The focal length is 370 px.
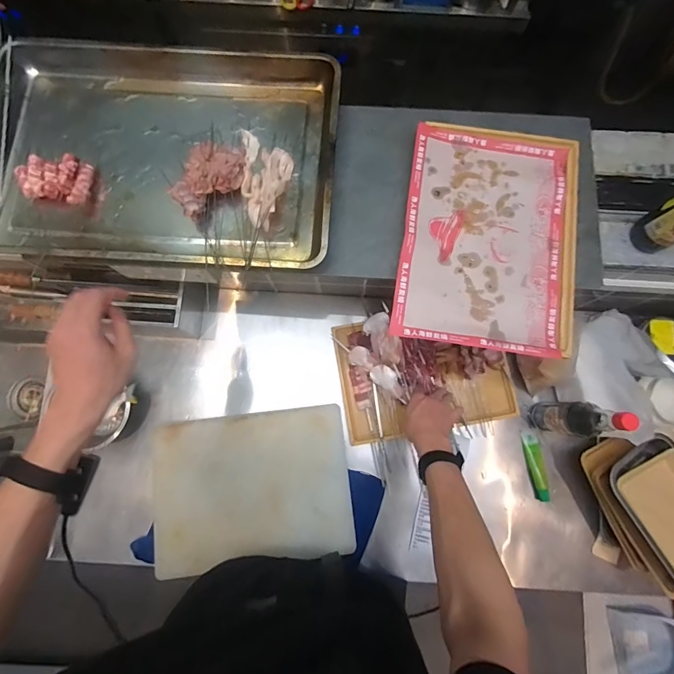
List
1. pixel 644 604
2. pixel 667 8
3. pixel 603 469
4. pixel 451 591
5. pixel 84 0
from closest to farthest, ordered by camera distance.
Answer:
pixel 451 591 < pixel 603 469 < pixel 84 0 < pixel 644 604 < pixel 667 8

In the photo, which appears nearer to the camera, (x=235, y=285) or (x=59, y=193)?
(x=59, y=193)

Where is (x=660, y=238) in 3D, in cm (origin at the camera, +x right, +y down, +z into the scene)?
(50.1, -15.3, 57.5)

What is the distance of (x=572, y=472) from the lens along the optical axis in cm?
76.9

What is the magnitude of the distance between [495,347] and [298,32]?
1.467 m

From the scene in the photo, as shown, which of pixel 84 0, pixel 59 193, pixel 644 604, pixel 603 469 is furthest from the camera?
pixel 644 604

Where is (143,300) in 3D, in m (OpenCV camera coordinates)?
(-0.381, -0.073, 0.731)

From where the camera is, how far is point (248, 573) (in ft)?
1.738

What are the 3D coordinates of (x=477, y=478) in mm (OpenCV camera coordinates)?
(307, 309, 812)

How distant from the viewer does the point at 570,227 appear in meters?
0.589

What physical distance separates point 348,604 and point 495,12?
5.572ft

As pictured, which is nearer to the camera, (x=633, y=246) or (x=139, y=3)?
(x=633, y=246)

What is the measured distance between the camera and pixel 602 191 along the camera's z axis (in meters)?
0.643

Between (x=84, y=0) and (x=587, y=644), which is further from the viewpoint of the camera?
(x=587, y=644)

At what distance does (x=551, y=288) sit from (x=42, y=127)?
88.6cm

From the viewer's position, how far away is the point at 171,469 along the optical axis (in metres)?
0.765

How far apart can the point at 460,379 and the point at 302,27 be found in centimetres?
141.6

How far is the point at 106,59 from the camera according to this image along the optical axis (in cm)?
63.8

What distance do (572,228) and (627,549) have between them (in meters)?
0.632

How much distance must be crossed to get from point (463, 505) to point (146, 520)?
628mm

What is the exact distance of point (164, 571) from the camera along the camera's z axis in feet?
2.361

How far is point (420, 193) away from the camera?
23.45 inches

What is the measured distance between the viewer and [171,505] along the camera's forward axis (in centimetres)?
75.4
